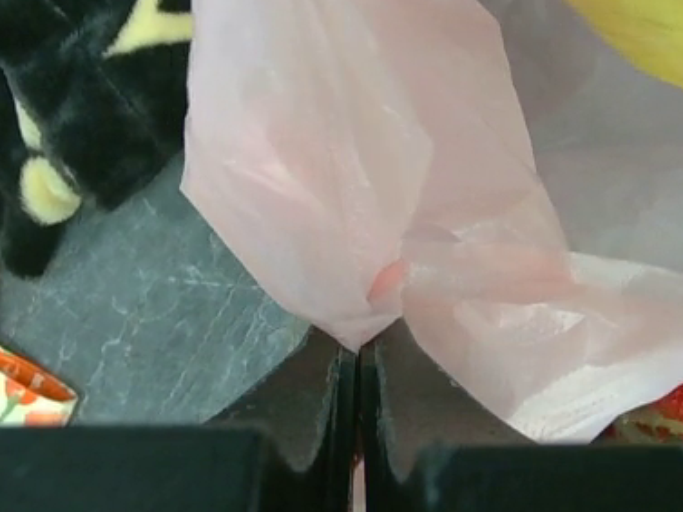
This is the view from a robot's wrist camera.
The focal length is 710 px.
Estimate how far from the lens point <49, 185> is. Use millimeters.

Approximately 337 millimeters.

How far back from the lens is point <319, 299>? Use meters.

Approximately 0.123 meters.

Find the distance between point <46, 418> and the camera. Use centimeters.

Approximately 37.1 centimeters.

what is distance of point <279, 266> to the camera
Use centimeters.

Approximately 12.4 centimeters.

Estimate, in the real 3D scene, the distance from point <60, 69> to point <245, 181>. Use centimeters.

Approximately 22.4 centimeters.

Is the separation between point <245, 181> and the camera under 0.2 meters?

Yes.

